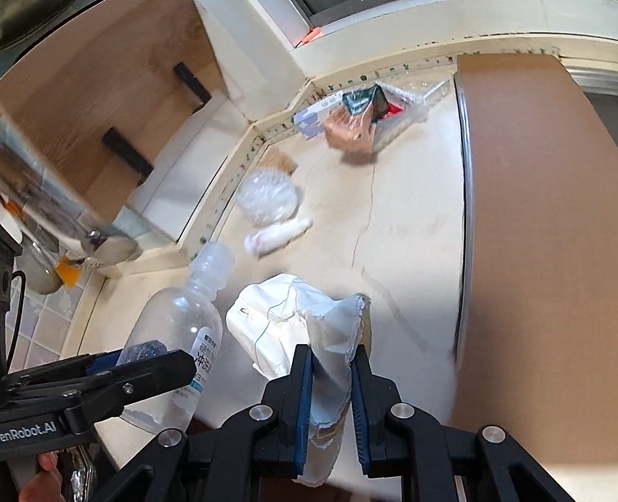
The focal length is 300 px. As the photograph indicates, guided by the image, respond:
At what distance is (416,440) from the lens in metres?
0.059

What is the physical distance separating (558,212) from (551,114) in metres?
0.136

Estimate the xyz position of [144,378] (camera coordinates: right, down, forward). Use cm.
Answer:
(-7.4, 5.4, 11.1)

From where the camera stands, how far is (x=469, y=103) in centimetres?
27.3

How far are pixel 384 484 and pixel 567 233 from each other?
0.208 meters

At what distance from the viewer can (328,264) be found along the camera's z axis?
0.263m

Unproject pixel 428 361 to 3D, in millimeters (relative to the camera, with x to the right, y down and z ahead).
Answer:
(76, 69, 171)

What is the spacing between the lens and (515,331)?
14.4cm

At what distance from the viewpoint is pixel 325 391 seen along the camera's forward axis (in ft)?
0.351

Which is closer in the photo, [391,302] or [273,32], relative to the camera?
[391,302]

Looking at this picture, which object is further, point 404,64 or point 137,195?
point 404,64

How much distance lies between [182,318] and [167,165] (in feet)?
0.949

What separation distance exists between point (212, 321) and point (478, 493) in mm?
158

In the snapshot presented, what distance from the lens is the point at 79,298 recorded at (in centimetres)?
61.5

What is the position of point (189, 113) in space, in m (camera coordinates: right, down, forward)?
(-0.166, -0.194, 0.366)

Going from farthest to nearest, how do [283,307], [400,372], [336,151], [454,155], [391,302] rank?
[336,151] → [454,155] → [391,302] → [400,372] → [283,307]

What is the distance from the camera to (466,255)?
0.198m

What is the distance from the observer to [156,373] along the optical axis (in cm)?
11.5

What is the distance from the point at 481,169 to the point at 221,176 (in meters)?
0.346

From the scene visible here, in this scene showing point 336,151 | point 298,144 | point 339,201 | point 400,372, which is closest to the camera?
point 400,372

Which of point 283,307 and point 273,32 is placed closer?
point 283,307

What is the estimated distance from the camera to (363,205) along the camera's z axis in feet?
0.921

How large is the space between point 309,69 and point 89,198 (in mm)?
403
